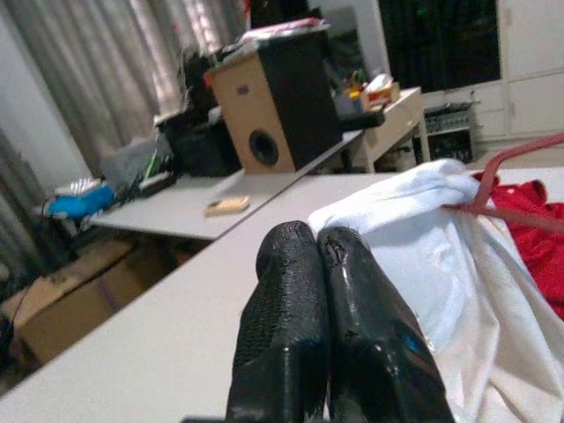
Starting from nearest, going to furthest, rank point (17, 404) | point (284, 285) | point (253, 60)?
point (284, 285), point (17, 404), point (253, 60)

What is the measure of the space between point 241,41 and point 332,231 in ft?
3.203

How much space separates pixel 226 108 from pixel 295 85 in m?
0.219

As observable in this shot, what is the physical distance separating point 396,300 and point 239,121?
1.023 metres

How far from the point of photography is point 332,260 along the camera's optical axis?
0.254 ft

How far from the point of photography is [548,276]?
0.363m

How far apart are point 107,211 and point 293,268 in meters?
1.342

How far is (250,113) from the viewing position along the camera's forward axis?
992 millimetres

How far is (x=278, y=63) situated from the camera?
2.987 ft

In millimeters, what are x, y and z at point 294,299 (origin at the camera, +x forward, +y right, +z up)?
(64, 2, -15)

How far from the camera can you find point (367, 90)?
1421 mm

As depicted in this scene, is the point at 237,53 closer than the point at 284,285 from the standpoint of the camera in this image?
No

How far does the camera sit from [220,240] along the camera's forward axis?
2.596 ft

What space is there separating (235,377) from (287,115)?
939mm

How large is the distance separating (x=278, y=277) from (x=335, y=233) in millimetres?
24

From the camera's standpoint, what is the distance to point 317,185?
34.94 inches

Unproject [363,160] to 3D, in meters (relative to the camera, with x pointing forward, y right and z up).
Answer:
(1.246, 0.274, 0.180)

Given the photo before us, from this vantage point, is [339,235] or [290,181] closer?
[339,235]

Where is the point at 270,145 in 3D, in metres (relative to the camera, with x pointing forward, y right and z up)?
(1.021, -0.040, 0.190)

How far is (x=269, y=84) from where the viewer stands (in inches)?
35.40

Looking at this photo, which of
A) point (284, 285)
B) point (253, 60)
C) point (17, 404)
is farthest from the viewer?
point (253, 60)

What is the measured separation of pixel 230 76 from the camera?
3.145 ft
